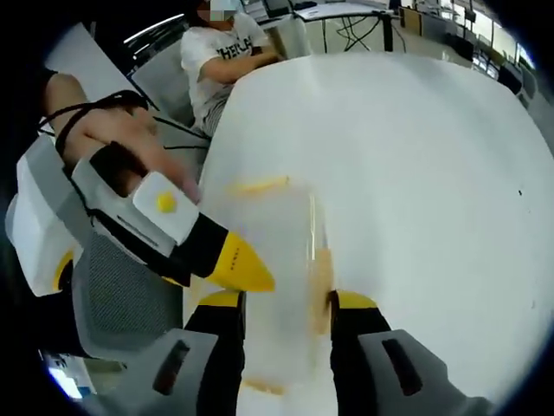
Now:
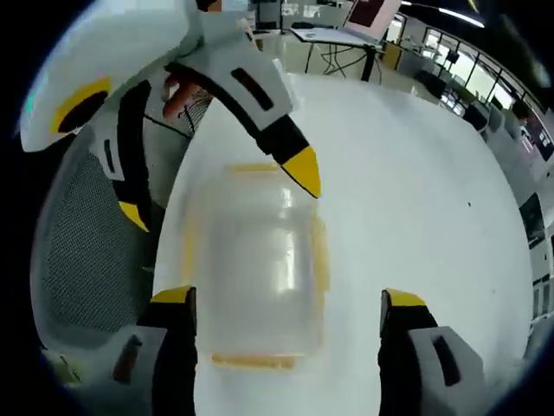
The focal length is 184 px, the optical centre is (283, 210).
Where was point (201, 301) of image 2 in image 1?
hidden
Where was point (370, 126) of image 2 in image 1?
[396, 105]
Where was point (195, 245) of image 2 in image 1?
hidden
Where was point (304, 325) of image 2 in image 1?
[308, 347]
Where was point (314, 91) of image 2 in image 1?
[329, 73]
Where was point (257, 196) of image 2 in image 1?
[266, 210]
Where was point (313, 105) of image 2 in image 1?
[329, 90]
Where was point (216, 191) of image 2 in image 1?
[228, 207]
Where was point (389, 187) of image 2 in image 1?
[423, 184]
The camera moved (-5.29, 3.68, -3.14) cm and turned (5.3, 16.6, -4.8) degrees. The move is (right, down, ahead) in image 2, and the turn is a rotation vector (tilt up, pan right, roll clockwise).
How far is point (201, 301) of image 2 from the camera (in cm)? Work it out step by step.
Same point in image 1: hidden, so can't triangulate
Depth ≈ 18.4 cm
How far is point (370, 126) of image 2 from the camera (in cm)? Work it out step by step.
Same point in image 1: (396, 105)
Lens distortion: too large to triangulate
Depth ≈ 34.0 cm
